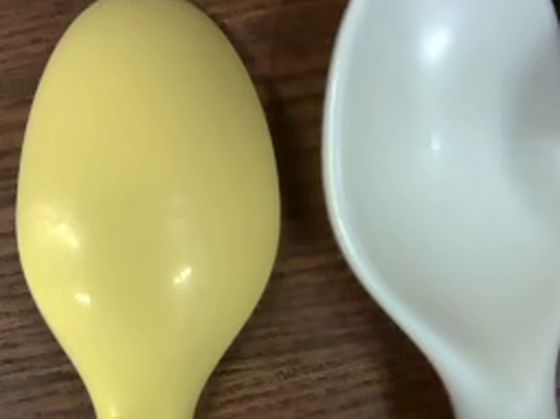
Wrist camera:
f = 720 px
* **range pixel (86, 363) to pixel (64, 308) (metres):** 0.008
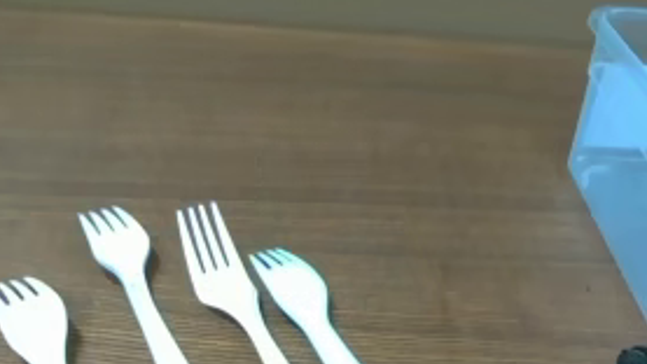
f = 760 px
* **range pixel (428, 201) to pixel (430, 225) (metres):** 0.022
